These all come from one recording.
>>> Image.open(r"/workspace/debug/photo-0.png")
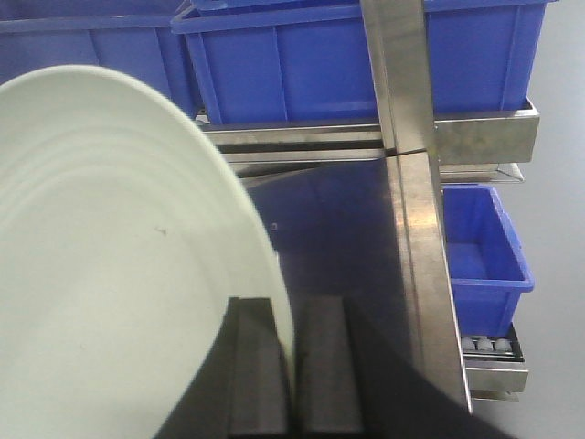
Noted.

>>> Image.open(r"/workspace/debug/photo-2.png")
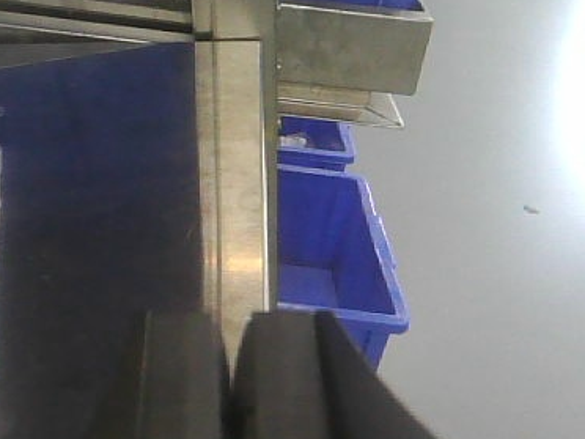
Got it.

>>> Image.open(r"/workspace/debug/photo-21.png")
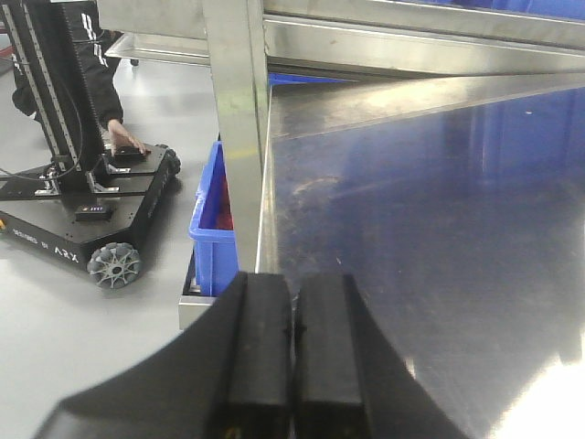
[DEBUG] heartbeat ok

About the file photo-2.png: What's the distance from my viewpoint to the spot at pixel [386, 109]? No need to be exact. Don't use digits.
sixty-nine centimetres

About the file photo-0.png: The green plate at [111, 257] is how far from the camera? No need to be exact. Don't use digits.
sixteen centimetres

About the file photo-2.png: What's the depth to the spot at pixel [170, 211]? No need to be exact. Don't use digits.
thirty-nine centimetres

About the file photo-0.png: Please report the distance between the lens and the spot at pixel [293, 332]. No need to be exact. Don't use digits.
ten centimetres

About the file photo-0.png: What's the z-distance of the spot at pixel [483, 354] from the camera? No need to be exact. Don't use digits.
one hundred one centimetres

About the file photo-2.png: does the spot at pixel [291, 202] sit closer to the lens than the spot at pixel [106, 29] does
no

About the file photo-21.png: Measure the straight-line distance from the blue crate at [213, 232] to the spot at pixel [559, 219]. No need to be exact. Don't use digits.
seventy-eight centimetres

